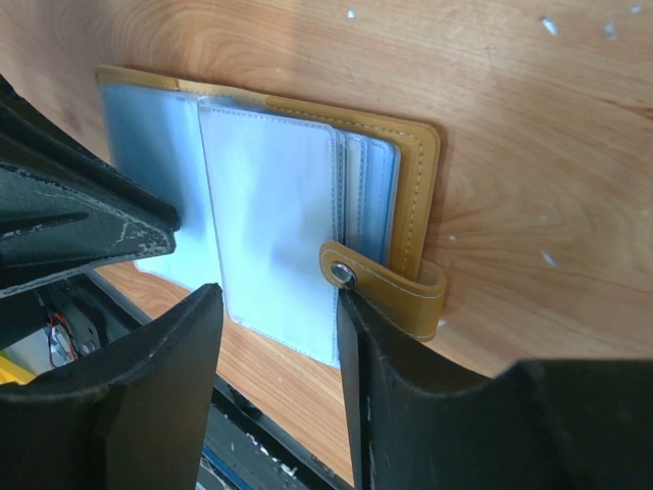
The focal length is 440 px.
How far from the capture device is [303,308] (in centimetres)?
16.6

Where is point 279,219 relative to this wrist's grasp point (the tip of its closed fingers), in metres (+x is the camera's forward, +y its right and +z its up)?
(0.006, 0.000, 0.026)

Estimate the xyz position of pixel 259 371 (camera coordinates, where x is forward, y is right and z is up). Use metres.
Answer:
(0.223, -0.035, -0.065)

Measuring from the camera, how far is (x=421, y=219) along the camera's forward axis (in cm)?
12.7

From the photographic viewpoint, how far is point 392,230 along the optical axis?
0.13 m

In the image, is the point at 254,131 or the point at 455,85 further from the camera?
the point at 254,131

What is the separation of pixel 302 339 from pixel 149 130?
0.11 m

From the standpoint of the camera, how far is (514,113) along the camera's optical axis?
10.5 centimetres

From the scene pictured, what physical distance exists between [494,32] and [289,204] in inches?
3.07

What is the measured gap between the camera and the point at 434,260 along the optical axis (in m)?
0.13

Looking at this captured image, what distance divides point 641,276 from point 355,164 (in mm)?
75

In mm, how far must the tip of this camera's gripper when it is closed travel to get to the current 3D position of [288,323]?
30

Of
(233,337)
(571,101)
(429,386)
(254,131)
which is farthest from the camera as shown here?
(233,337)

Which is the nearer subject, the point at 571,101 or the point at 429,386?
the point at 429,386

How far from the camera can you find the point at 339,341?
0.14 metres

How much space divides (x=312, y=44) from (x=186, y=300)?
85mm

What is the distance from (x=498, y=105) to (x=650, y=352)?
0.07 meters

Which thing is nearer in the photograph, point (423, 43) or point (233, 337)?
point (423, 43)

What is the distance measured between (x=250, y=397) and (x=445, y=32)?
0.671 ft

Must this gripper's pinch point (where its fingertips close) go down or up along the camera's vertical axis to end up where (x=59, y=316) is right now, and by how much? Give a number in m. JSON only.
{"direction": "down", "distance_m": 0.045}

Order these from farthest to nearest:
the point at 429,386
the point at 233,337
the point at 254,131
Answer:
1. the point at 233,337
2. the point at 254,131
3. the point at 429,386

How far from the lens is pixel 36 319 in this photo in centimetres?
35.2

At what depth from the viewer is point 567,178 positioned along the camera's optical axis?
10.4 cm

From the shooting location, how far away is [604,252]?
0.351 ft

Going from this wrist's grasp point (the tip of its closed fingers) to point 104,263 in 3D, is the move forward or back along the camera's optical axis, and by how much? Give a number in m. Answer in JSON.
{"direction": "forward", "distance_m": 0.025}

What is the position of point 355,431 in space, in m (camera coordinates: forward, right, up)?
(0.104, 0.007, -0.044)

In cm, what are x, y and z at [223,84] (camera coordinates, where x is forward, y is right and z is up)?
(15.4, -3.7, 5.7)
